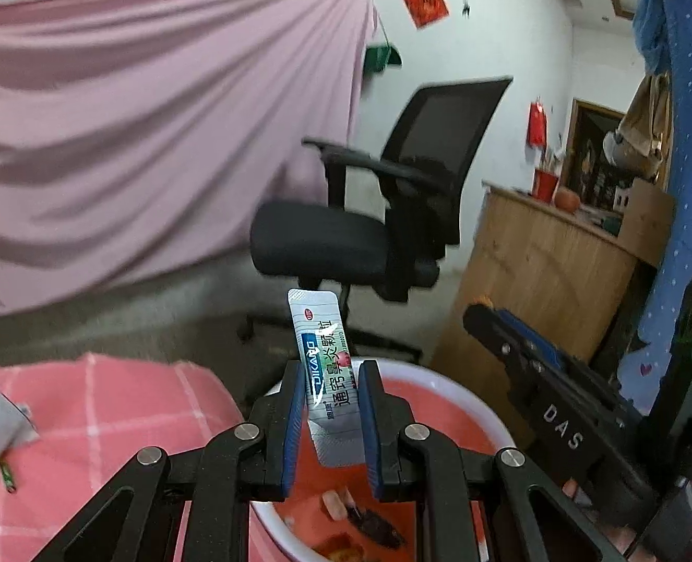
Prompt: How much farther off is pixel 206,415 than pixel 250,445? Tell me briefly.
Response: 18.3 centimeters.

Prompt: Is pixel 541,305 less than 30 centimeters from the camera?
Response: no

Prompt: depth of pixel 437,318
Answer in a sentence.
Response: Its depth is about 150.0 centimeters.

